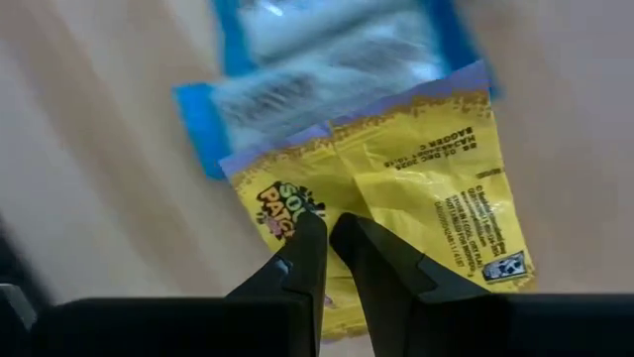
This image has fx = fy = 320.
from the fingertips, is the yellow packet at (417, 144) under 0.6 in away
no
